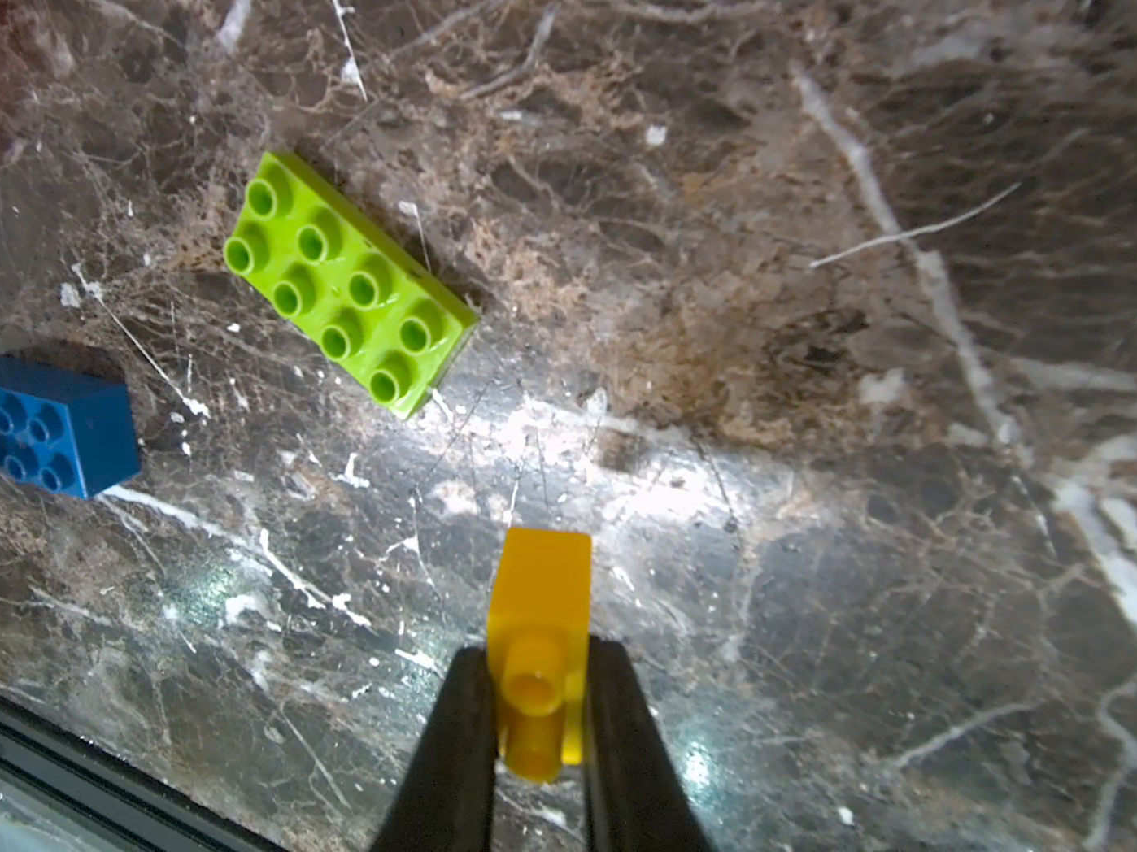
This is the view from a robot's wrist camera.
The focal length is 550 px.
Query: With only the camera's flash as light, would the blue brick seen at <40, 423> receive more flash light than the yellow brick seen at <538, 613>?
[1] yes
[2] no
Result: 2
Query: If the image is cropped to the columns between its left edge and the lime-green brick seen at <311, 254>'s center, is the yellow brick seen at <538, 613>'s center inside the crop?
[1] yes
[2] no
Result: 2
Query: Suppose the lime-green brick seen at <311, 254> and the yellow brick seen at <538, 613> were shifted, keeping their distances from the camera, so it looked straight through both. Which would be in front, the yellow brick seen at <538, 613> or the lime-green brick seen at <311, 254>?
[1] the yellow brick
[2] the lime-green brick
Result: 1
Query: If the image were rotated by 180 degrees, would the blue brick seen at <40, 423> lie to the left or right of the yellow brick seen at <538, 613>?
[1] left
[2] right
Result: 2
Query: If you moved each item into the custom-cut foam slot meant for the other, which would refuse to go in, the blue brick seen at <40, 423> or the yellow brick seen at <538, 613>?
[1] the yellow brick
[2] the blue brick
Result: 2
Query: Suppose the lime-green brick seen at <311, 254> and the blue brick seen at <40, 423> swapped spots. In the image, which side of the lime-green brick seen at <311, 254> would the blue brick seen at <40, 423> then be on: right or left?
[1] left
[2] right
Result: 2
